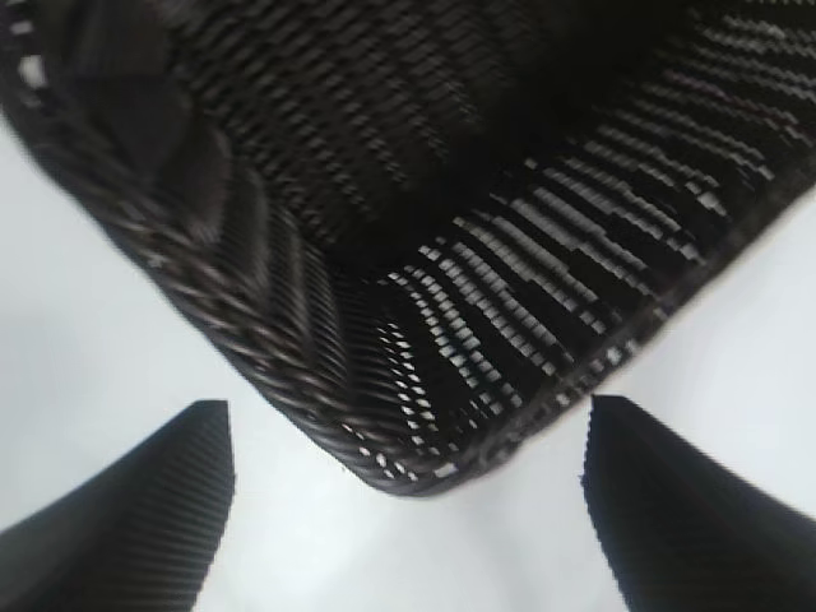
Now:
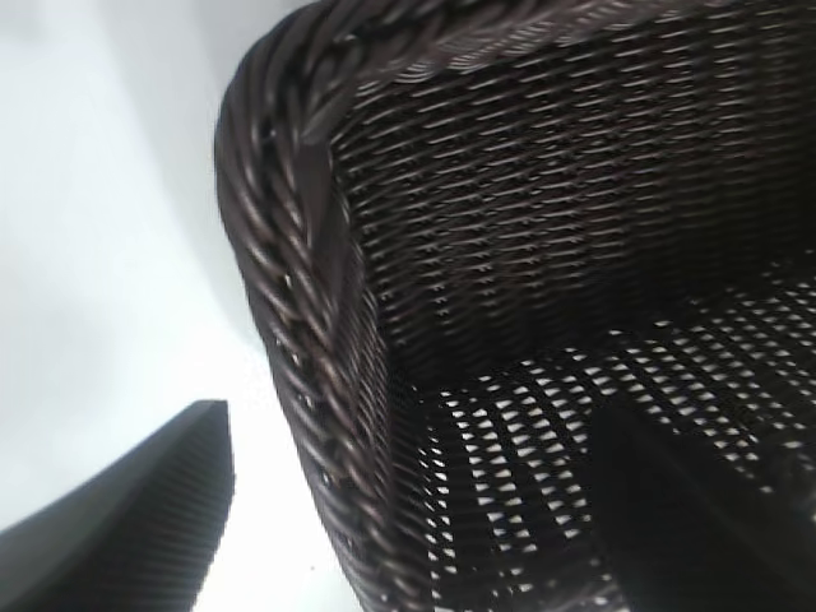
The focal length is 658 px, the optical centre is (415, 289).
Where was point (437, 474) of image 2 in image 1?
[399, 343]
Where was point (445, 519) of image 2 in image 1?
[414, 377]
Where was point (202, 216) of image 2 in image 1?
hidden
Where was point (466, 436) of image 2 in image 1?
[419, 304]
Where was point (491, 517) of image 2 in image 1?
[454, 361]
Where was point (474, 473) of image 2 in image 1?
[433, 332]
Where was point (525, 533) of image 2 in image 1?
[487, 363]
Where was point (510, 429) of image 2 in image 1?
[457, 284]
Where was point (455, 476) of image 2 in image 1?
[416, 339]
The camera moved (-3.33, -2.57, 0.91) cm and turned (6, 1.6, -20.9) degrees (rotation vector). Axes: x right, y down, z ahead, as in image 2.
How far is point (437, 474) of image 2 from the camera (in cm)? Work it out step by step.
Same point in image 1: (399, 343)
Lens distortion: small
Without the rotation = (399, 343) rotated by (-6, -1.6, 20.9) degrees = (350, 399)
Shift in x = 350 - 437 = -87 px
Pixels from centre = 350 - 415 = -65 px
Depth = (focal length * move right - pixels from centre * move ahead) / shift = (658 * (-3.33) - (-65) * 0.91) / (-87) = (-2191.14 - (-59.15)) / (-87) = -2131.99 / (-87) = 24.5 cm
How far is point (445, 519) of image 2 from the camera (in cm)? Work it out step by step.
Same point in image 1: (414, 377)
Lens distortion: small
Without the rotation = (414, 377) rotated by (-6, -1.6, 20.9) degrees = (351, 437)
Shift in x = 351 - 445 = -94 px
Pixels from centre = 351 - 415 = -64 px
Depth = (focal length * move right - pixels from centre * move ahead) / shift = (658 * (-3.33) - (-64) * 0.91) / (-94) = (-2191.14 - (-58.24)) / (-94) = -2132.9 / (-94) = 22.7 cm
